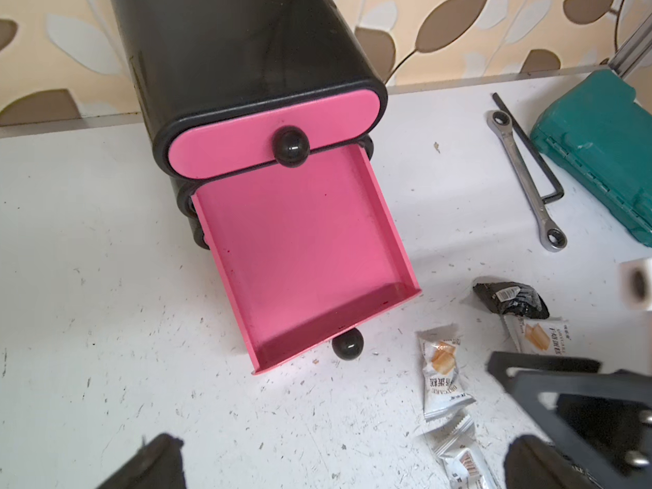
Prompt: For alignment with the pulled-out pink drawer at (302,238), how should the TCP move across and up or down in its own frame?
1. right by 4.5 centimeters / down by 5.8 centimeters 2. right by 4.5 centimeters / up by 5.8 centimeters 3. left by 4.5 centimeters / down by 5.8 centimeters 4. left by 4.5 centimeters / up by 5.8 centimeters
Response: 3. left by 4.5 centimeters / down by 5.8 centimeters

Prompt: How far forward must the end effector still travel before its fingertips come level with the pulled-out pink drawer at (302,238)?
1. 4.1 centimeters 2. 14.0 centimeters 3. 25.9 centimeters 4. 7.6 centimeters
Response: 3. 25.9 centimeters

